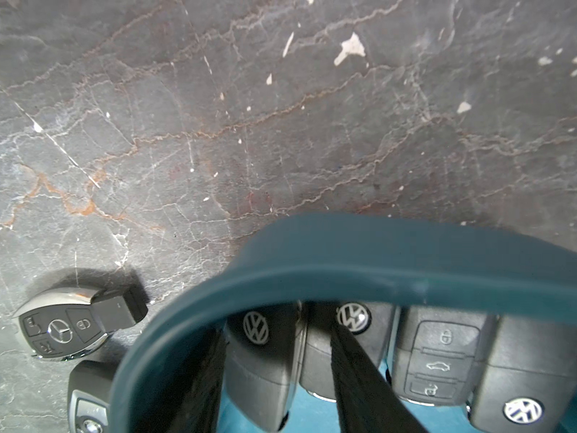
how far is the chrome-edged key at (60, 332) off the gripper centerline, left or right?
11 cm to the left, roughly.
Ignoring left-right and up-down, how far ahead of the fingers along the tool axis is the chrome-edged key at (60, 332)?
Estimated 2 cm.
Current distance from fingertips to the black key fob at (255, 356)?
That's about 1 cm.
